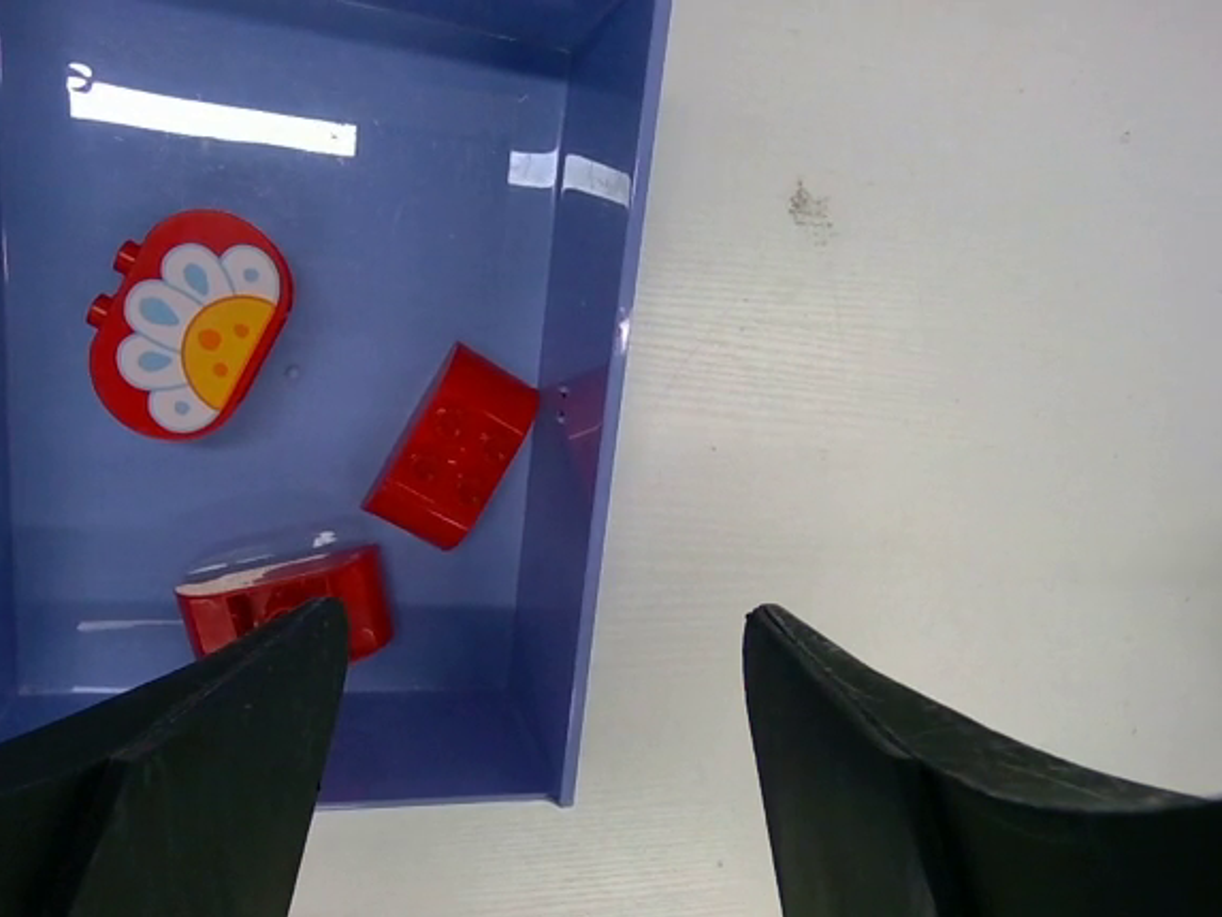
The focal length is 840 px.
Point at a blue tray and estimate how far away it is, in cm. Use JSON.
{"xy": [446, 180], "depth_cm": 25.6}
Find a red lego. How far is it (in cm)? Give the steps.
Position in the image: (453, 457)
Endpoints: (409, 530), (502, 371)
Apparent size = √((502 - 409)² + (530 - 371)²) = 184 px
True size ≈ 5.8 cm
Depth = focal length × true size / apparent size = 840 × 5.8 / 184 = 26.5 cm
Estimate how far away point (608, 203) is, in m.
0.22
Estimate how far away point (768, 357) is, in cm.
30.3
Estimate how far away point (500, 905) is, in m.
0.33
